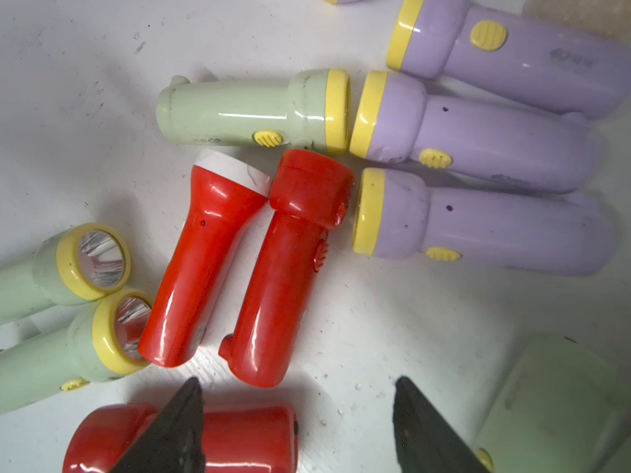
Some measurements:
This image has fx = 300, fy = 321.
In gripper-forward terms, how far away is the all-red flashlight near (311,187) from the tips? 8.4 centimeters.
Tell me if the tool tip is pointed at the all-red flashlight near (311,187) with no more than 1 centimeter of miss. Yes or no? No.
